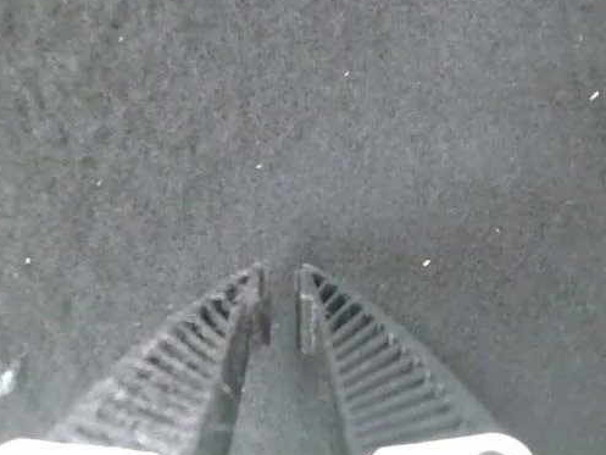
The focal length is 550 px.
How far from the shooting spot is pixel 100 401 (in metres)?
0.095

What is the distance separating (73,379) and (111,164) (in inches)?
2.07

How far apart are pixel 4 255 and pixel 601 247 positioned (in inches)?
5.75

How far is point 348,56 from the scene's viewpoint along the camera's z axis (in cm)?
13.9

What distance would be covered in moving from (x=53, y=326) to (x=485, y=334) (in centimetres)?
10.4

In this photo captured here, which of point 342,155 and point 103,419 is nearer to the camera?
point 103,419

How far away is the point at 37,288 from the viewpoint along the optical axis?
0.134 meters

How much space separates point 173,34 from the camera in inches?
5.50

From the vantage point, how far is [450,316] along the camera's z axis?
13.5cm

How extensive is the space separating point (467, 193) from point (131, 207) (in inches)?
3.29

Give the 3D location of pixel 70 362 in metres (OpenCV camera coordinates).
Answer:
(-0.055, 0.032, 0.133)

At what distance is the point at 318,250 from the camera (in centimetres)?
13.7

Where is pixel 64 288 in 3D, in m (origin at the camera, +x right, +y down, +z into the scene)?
(-0.057, 0.015, 0.134)

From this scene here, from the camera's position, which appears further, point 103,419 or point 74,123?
point 74,123

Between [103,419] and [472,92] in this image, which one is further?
[472,92]

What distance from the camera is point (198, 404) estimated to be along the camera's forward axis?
3.76 inches

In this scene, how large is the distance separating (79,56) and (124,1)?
18mm

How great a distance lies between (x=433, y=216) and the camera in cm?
13.8

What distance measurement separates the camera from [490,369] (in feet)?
0.440

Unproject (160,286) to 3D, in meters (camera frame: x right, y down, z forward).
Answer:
(-0.034, 0.014, 0.134)

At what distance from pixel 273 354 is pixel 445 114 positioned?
0.240 ft
